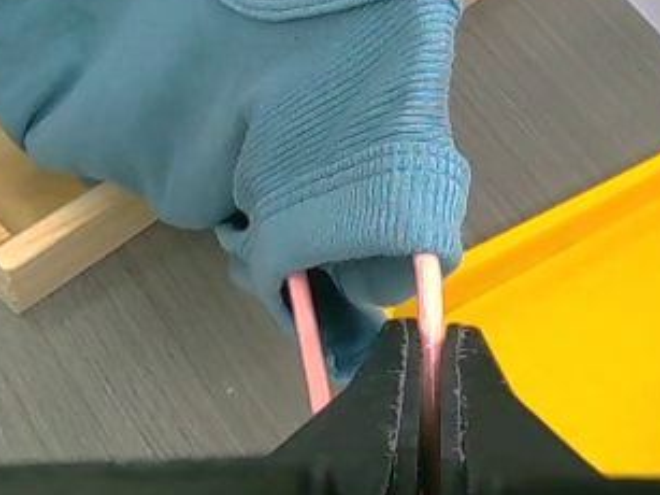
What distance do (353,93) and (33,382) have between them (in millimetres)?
394

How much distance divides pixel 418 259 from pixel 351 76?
3.8 centimetres

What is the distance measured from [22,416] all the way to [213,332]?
113 millimetres

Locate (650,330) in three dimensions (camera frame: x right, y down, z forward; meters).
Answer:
(0.231, 0.060, 0.584)

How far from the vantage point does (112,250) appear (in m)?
0.548

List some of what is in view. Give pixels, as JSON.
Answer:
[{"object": "hanger", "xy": [431, 291]}]

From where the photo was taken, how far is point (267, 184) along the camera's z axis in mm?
173

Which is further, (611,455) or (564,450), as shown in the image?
(611,455)

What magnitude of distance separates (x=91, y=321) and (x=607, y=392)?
332mm

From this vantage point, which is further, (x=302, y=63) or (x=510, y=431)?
(x=302, y=63)

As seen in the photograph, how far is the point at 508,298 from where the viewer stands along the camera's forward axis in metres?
0.576

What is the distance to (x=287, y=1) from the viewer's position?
6.65 inches

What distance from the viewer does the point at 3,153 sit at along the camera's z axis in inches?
21.84

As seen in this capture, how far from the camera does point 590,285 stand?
595mm

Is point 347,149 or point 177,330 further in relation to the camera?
point 177,330

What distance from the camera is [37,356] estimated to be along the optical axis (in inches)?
19.86

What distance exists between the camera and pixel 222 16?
0.641 feet

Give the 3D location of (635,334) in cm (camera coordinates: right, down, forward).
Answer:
(21.9, 6.3, 58.0)
